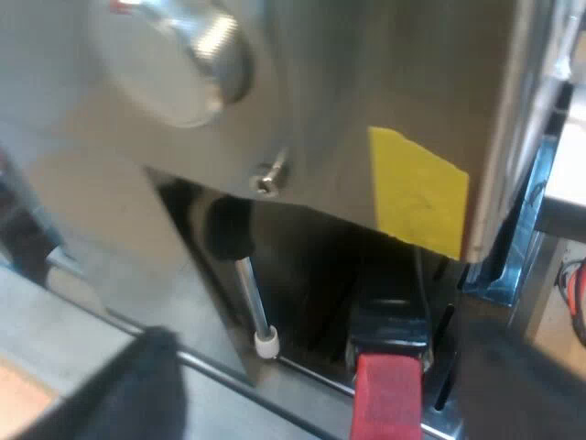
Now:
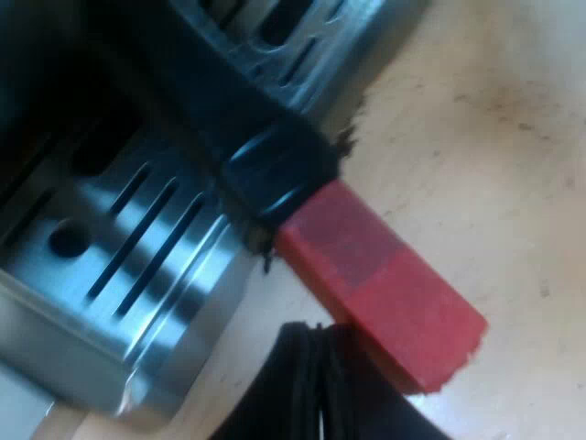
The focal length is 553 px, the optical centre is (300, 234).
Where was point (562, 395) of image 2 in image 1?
out of view
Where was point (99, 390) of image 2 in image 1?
out of view
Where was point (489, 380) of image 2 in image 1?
out of view
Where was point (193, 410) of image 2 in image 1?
out of view
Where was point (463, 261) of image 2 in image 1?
out of view
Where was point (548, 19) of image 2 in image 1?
out of view
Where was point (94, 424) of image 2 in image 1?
out of view
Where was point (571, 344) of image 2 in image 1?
out of view
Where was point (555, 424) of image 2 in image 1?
out of view
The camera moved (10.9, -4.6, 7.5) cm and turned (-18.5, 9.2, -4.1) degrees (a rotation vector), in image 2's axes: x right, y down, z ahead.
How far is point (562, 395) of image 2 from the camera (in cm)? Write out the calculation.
Same point in image 1: out of view, so can't triangulate
Depth by eye ≈ 30.6 cm
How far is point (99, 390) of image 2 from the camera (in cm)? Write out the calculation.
Same point in image 1: out of view, so can't triangulate
Depth by eye ≈ 24.0 cm
